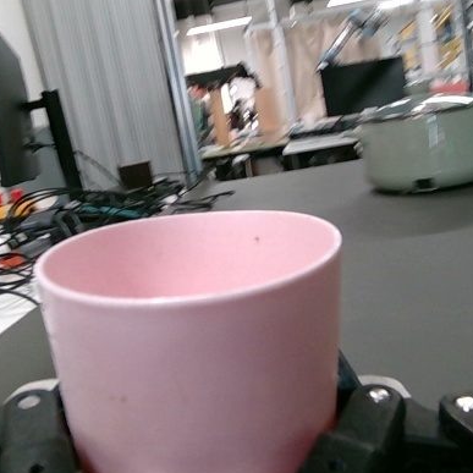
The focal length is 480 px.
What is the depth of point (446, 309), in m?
0.388
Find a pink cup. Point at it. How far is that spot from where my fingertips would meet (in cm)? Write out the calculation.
Where the fingertips would meet: pixel (219, 369), depth ~ 16.4 cm
Pink cup: pixel (192, 323), depth ~ 8.7 cm
Forward = object depth - fingertip depth = 8.7 - 16.4 = -7.7 cm
Right of the fingertips ~ 0.0 cm
Down from the fingertips ~ -3.8 cm
Distance = sqrt(forward**2 + right**2 + down**2) = sqrt((-7.7)**2 + 0.0**2 + (-3.8)**2) = 8.6 cm
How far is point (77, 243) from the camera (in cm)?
12.6
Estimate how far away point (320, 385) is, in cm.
10.6
